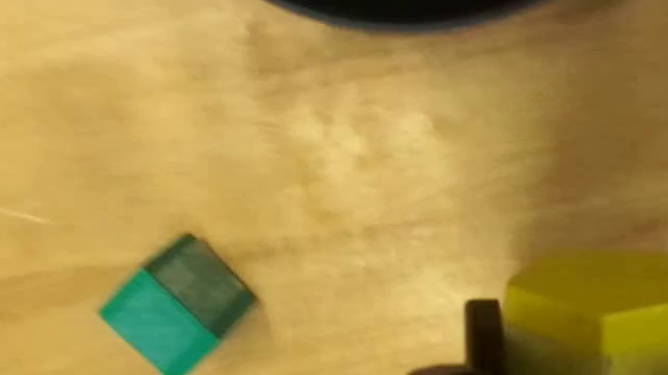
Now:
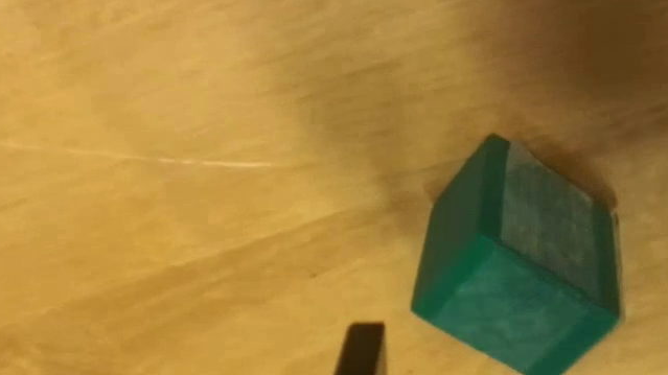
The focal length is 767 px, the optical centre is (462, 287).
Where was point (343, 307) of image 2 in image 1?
[77, 334]
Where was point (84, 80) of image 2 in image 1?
out of view
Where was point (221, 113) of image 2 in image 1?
[26, 183]
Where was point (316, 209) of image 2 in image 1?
[73, 258]
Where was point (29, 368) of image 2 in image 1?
out of view
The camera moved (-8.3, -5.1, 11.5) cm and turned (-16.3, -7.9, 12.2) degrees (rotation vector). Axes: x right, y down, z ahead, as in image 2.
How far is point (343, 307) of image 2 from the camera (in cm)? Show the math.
Match in image 1: (77, 334)
Lens distortion: small
With the camera's turn undone = (77, 334) rotated by (16.3, 7.9, -12.2) degrees = (193, 185)
Parallax in x = 193 - 343 = -150 px
Pixels from centre = 193 - 462 = -269 px
Depth = (focal length * move right - pixels from centre * move ahead) / parallax = (767 * (-8.3) - (-269) * 11.5) / (-150) = (-6366.1 - (-3093.5)) / (-150) = -3272.6 / (-150) = 21.8 cm
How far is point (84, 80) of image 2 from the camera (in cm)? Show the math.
Match in image 1: out of view, so can't triangulate
Depth ≈ 18.0 cm
